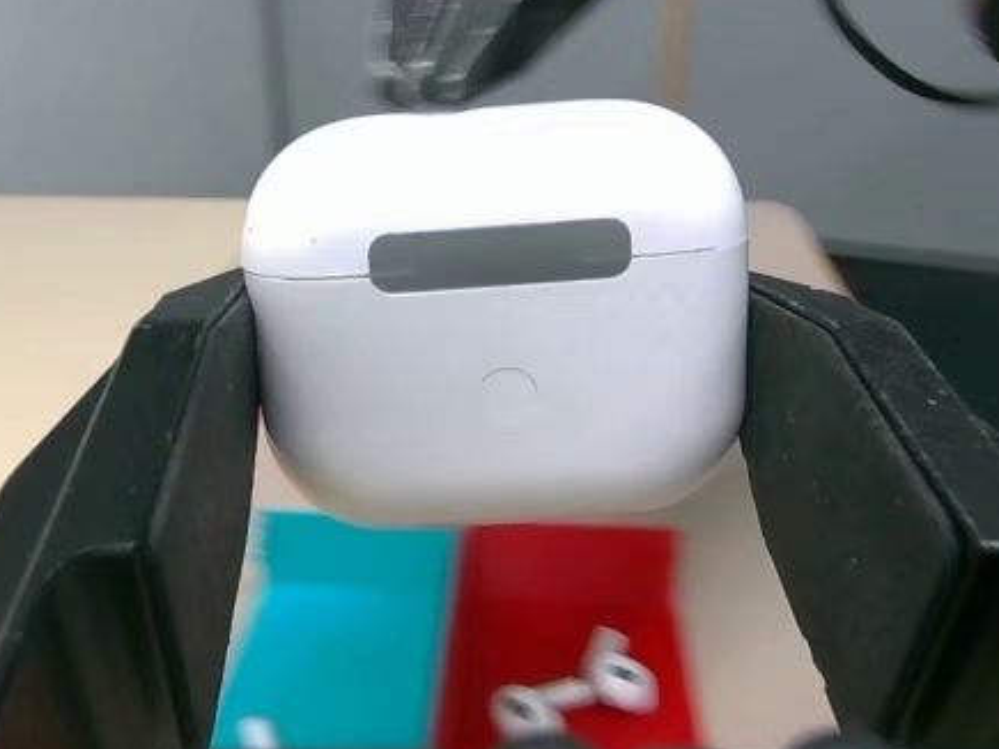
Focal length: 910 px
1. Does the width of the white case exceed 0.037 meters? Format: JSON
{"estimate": true}
